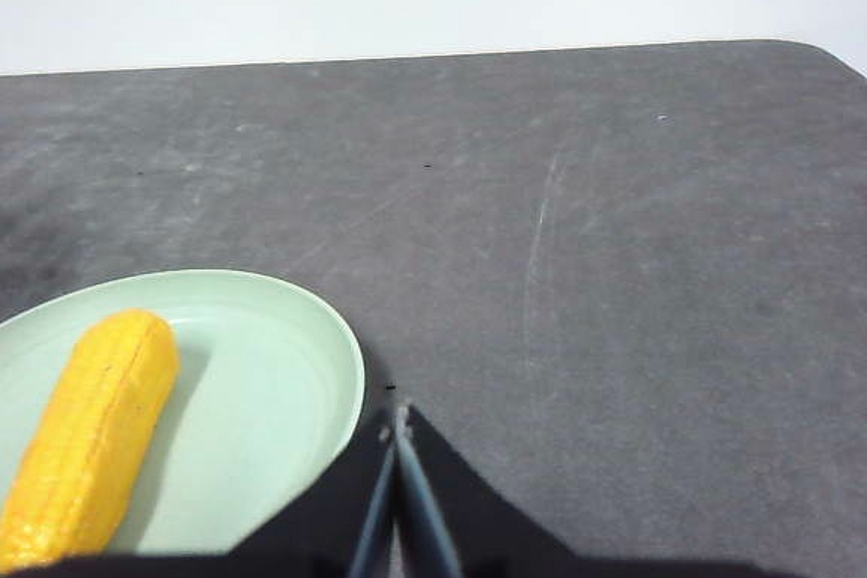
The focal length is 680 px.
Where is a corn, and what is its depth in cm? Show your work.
Location: (69, 497)
Opposite edges: (39, 428), (138, 468)
Span in the image = sqrt((138 - 39)^2 + (468 - 428)^2) = 107 px
True span: about 3.9 cm
Depth = focal length * true span / span in the image = 680 * 3.9 / 107 = 24.8 cm
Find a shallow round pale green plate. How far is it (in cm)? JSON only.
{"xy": [259, 414], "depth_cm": 29.9}
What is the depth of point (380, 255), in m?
0.408
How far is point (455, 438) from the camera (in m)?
0.284
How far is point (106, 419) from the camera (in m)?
0.254
